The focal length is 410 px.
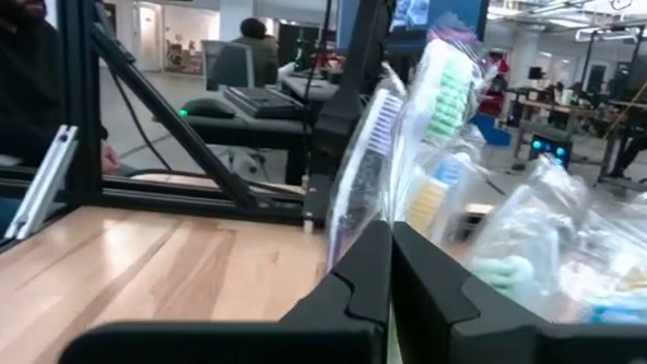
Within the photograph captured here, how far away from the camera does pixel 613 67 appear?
4284 millimetres

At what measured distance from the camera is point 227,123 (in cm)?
92.3

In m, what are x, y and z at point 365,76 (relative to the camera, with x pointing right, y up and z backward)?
(0.056, 0.138, -0.531)

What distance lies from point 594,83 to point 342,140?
506.9 centimetres

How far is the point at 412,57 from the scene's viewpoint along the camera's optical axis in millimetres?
1007

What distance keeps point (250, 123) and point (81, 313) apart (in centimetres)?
63.2

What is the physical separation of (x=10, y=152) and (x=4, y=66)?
0.711 ft

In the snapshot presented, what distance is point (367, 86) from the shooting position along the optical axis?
536 millimetres

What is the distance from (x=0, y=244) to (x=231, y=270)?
242 millimetres

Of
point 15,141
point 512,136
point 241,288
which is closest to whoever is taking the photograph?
point 241,288

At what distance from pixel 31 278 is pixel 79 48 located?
27.7 cm

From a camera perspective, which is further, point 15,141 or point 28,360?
point 15,141

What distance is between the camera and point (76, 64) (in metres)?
0.516

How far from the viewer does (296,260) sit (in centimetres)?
48.3

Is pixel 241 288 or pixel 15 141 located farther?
pixel 15 141

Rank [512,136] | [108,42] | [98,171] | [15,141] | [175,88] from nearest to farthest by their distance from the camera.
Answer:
[108,42] → [98,171] → [15,141] → [175,88] → [512,136]

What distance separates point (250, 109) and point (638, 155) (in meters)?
4.949

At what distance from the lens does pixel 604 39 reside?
4.383 metres

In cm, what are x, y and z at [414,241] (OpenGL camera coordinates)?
(2.0, -1.3, -8.9)

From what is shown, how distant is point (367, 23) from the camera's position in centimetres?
51.9

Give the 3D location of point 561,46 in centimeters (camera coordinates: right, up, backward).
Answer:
(284.3, 161.6, -463.0)

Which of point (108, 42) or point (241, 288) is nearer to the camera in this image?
point (241, 288)

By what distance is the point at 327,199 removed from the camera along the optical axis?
60.0 cm
